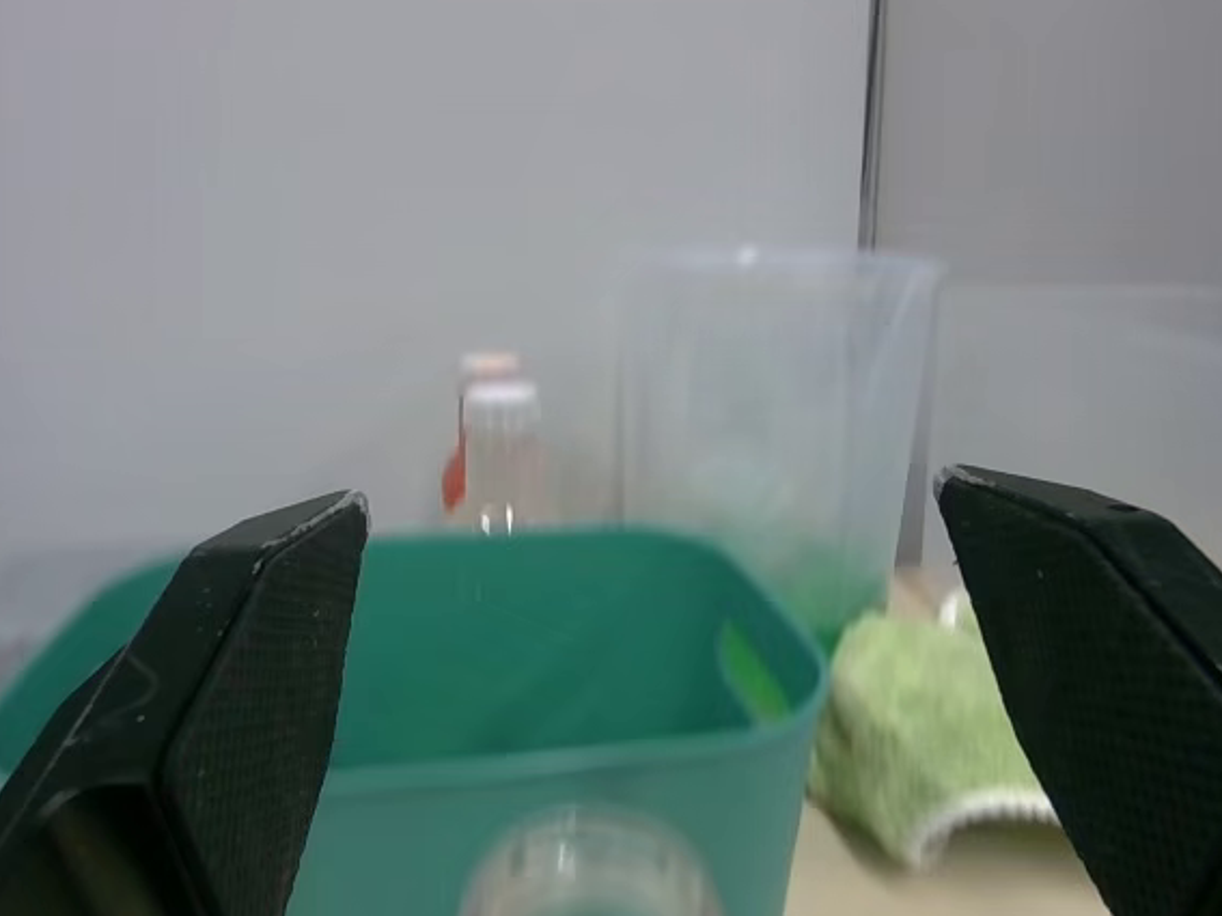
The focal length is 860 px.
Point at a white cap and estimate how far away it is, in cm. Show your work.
Pixel: (501, 406)
Endpoints: (464, 406), (537, 406)
Span in pixels = 537 - 464 = 73 px
True span ≈ 4.0 cm
Depth = focal length * true span / span in pixels = 860 * 4.0 / 73 = 47.1 cm
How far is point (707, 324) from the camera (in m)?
0.451
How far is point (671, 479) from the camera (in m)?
0.482
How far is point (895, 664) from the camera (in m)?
0.412
